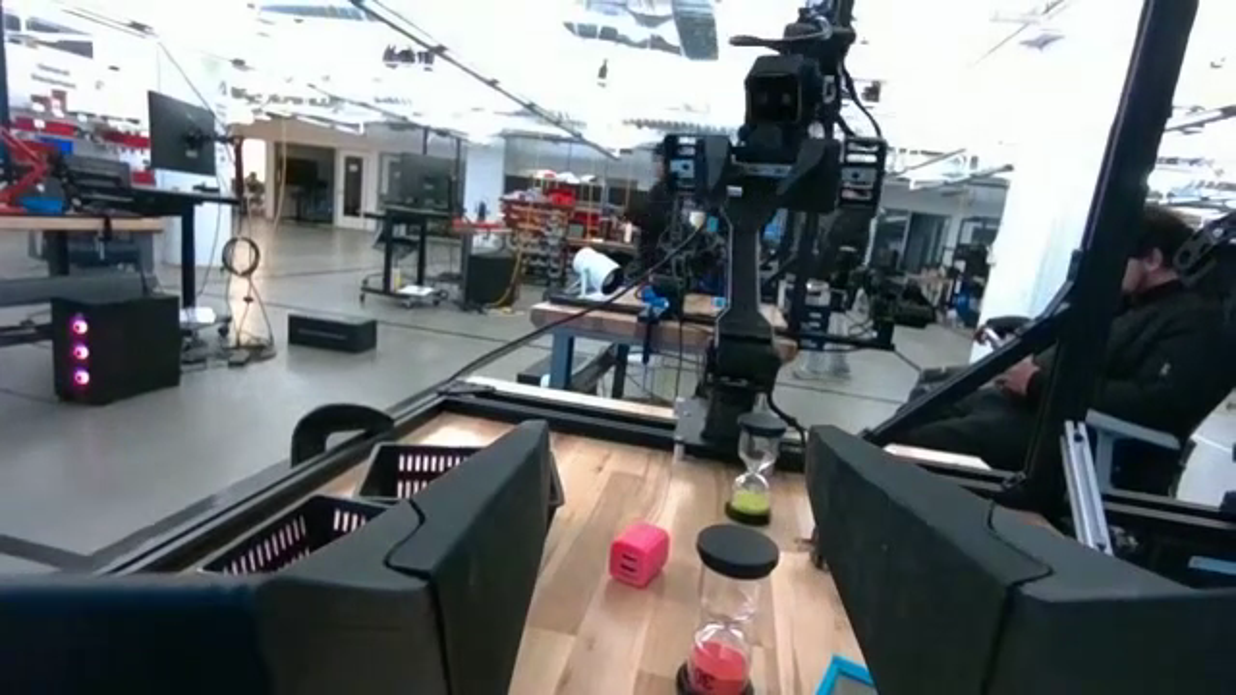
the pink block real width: 5.3 centimeters
